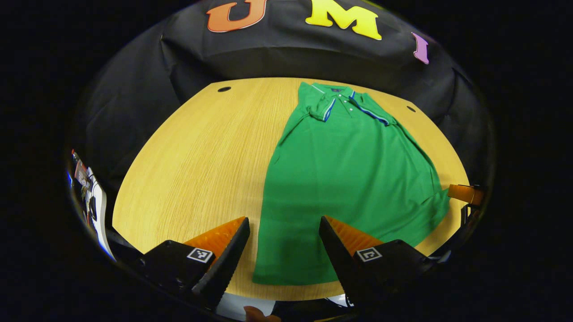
(1) Can you measure the spot at column 295, row 250 to the wooden table at column 201, row 165 in centimetres? Leave out the unit.
Solution: 20.8
(2) Which of the collar at column 336, row 91 and the wooden table at column 201, row 165 is at the greater distance from the camera?
Solution: collar
(3) Please determine how far apart the spot at column 358, row 217 and the green polo shirt at column 353, row 179 are. (in centimetres) Leave out the unit.
Solution: 6.8
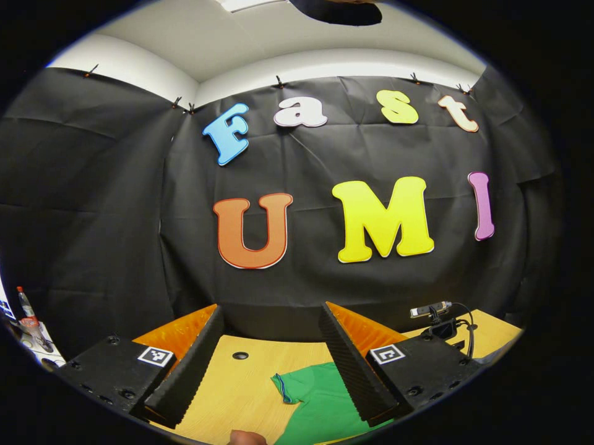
(4) Can you measure the spot at column 209, row 157 to the spot at column 402, row 283 in centimetres? Leave out the unit.
Solution: 100.1
(5) Which of the spot at column 148, row 157 and the spot at column 215, row 115 is at the greater distance from the camera?
Solution: spot at column 215, row 115
(6) Please determine how far apart the spot at column 215, row 115 and the spot at column 211, row 85 are. (in centimetres) Leave out the unit.
Solution: 66.5
